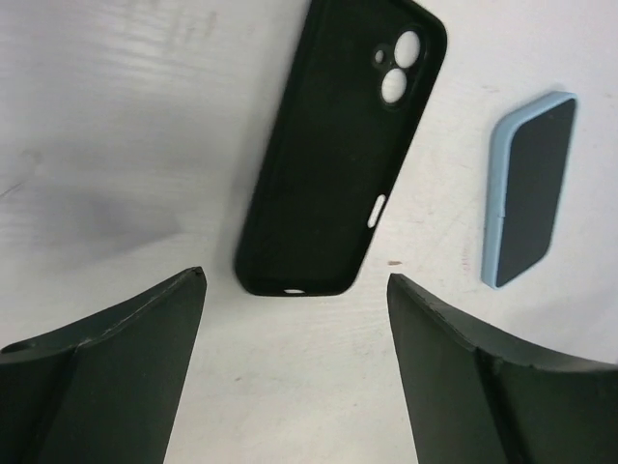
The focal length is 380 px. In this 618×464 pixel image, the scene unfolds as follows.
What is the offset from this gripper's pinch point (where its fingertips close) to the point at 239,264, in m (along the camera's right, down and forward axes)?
(-0.028, -0.003, 0.039)

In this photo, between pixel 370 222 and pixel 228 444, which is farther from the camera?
pixel 228 444

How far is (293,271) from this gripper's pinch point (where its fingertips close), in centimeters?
5.8

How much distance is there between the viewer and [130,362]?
0.299ft

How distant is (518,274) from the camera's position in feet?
1.060

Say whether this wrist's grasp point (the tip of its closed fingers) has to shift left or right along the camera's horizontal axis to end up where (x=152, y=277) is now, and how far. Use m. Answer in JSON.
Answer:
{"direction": "left", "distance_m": 0.066}

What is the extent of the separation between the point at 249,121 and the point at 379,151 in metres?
0.074

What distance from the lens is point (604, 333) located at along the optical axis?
0.593m

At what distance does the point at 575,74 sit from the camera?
0.263 meters

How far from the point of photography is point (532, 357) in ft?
0.233

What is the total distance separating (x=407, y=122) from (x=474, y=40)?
6.0cm

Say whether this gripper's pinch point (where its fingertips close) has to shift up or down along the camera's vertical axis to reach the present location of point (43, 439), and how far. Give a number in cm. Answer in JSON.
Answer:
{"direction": "down", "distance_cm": 1.8}

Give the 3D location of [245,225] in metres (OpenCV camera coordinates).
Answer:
(-0.029, -0.005, 0.183)

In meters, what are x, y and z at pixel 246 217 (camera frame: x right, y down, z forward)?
(-0.029, -0.009, 0.183)

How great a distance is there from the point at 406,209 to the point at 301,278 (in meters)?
0.080

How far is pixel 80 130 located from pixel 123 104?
1.7 centimetres

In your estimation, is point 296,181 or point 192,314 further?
point 296,181

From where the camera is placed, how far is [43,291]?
0.152m

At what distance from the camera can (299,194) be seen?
188 mm

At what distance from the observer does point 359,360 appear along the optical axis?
0.930 feet

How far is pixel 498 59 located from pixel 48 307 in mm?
265

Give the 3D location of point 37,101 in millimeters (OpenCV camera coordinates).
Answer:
(-90, -45, 125)

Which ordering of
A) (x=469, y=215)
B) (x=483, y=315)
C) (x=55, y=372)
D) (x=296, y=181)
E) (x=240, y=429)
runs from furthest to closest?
(x=483, y=315), (x=469, y=215), (x=240, y=429), (x=296, y=181), (x=55, y=372)

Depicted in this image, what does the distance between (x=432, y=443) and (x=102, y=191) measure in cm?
14.1

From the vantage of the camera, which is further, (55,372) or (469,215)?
(469,215)

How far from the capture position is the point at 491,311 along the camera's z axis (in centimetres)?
35.8

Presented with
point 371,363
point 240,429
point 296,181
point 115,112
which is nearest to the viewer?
point 115,112
